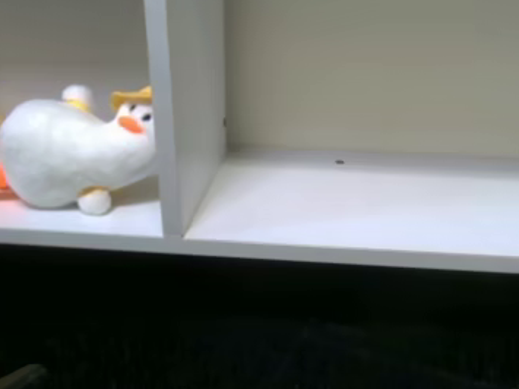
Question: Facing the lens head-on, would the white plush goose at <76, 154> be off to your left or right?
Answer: right

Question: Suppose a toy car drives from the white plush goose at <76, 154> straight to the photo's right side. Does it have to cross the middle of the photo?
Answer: yes

